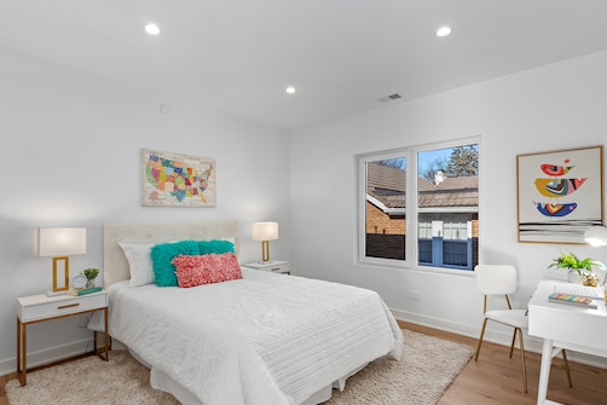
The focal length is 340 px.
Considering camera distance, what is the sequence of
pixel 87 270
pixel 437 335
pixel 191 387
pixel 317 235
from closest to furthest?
pixel 191 387 → pixel 87 270 → pixel 437 335 → pixel 317 235

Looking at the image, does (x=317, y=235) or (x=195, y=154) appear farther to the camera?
(x=317, y=235)

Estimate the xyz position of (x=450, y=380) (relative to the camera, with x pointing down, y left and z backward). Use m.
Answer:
(1.33, -1.09, -2.57)

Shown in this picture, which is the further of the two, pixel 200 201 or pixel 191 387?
pixel 200 201

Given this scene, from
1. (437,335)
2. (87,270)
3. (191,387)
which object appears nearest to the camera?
(191,387)

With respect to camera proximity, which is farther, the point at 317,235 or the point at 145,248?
the point at 317,235

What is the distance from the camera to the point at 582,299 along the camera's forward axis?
6.60 feet

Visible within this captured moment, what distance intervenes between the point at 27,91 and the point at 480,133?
4.11 m

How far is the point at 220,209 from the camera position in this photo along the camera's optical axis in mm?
4211

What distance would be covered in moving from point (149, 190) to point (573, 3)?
3710 mm

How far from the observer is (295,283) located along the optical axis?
3.17 meters

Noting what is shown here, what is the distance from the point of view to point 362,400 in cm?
226

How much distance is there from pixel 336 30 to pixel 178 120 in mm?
2126

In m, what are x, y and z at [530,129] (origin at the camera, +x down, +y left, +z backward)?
(-0.65, -2.04, -3.20)

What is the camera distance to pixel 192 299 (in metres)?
2.61

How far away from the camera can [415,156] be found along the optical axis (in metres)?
4.07

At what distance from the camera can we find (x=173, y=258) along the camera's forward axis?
318 cm

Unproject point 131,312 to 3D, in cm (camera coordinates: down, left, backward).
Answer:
(89, 139, -267)

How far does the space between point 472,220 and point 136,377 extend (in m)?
3.45

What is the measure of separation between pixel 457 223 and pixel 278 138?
8.70ft

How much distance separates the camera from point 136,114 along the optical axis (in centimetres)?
345

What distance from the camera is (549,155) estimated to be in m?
3.08

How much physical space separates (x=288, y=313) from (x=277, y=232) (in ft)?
7.47
